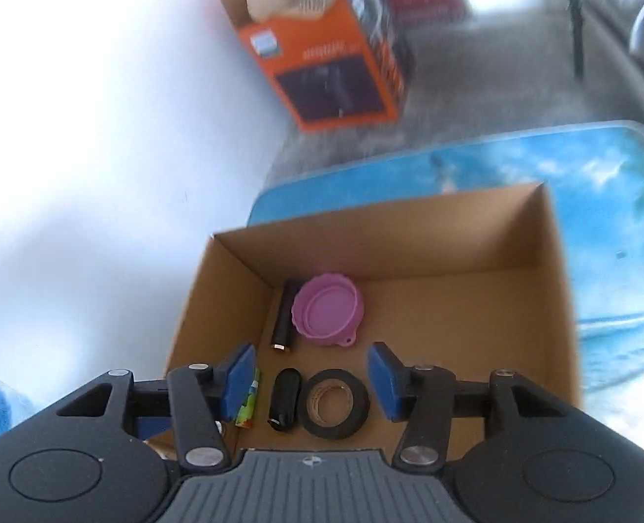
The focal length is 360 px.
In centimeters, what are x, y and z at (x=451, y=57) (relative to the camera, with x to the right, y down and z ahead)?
(53.7, -83.9, 128.0)

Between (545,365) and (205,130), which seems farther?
(205,130)

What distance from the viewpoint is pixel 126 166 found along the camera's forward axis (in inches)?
31.59

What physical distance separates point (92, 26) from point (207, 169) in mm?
560

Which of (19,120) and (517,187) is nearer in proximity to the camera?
(517,187)

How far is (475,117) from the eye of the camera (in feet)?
3.46

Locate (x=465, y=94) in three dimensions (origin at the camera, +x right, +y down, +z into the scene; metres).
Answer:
(0.506, -0.584, 1.126)

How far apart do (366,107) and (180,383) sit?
49.43 inches

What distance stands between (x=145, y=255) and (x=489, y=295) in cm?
81.5

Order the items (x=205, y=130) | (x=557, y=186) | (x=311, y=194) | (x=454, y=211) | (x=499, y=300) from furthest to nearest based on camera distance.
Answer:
(x=205, y=130) → (x=311, y=194) → (x=557, y=186) → (x=499, y=300) → (x=454, y=211)

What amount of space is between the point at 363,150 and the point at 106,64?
2.777 feet

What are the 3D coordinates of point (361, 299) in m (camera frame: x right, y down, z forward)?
(0.037, 0.035, 0.345)

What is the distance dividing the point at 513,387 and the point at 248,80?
134.1cm

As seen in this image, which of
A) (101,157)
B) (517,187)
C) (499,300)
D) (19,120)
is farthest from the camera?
(101,157)

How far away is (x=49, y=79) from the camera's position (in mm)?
587

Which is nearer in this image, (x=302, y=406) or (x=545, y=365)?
(x=545, y=365)

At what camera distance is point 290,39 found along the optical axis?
1.01m

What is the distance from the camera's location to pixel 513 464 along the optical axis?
50 mm

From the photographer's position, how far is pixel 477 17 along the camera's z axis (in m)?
1.36

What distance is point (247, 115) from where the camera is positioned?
119.9 centimetres

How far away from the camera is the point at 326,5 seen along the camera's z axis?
2.775 feet

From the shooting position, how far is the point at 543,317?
0.27 m

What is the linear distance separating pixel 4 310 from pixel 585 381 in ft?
2.92
